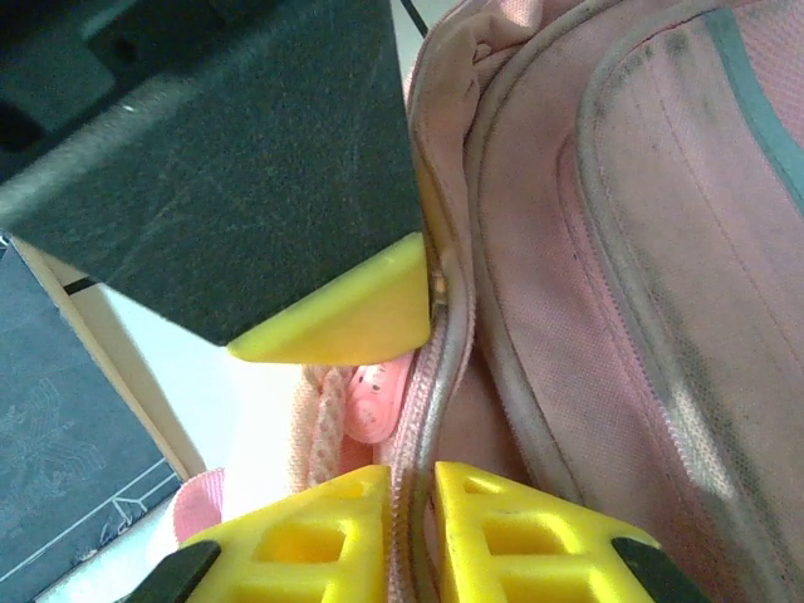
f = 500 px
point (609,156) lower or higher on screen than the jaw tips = higher
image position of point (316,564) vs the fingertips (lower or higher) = lower
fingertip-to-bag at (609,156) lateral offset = right by 47 mm
